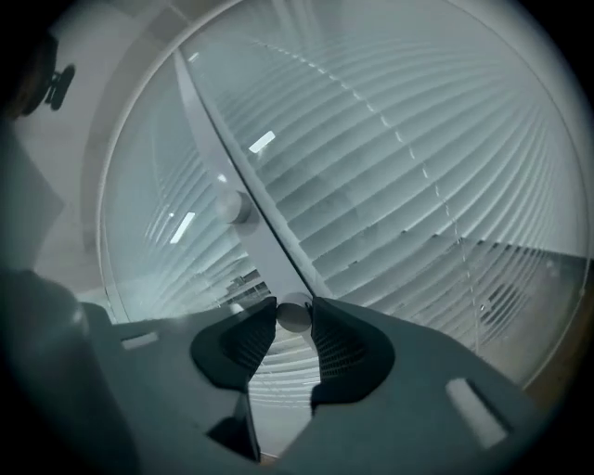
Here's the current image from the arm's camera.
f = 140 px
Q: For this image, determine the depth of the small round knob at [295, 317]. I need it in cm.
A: Depth: 10.6cm.
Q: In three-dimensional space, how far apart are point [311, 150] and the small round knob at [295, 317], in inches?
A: Around 5.7in, point to point.
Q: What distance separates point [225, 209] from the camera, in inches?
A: I'd say 4.4in.
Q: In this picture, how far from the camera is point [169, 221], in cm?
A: Point [169, 221] sits about 18.7cm away.
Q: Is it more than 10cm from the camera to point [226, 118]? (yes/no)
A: yes
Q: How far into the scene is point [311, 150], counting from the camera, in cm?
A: Roughly 11.3cm from the viewpoint.
